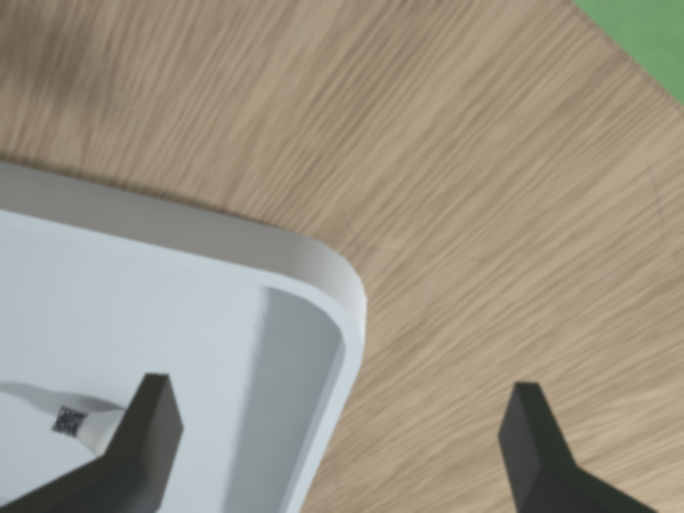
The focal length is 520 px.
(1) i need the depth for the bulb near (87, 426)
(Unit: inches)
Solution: 10 inches
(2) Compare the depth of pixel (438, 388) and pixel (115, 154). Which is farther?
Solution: pixel (438, 388)
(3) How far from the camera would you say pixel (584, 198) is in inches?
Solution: 7 inches
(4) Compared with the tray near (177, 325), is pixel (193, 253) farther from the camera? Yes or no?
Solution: no
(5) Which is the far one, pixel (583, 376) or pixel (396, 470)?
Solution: pixel (396, 470)
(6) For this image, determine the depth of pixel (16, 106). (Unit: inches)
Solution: 7 inches
